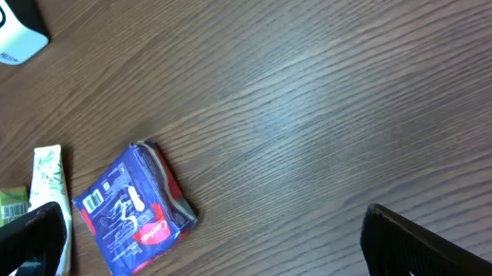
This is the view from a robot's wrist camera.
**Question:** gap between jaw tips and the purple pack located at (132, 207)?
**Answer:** 29.7 cm away.

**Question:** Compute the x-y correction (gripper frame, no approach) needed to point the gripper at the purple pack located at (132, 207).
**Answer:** It's 9.4 cm to the left and 18.7 cm down in the gripper's frame.

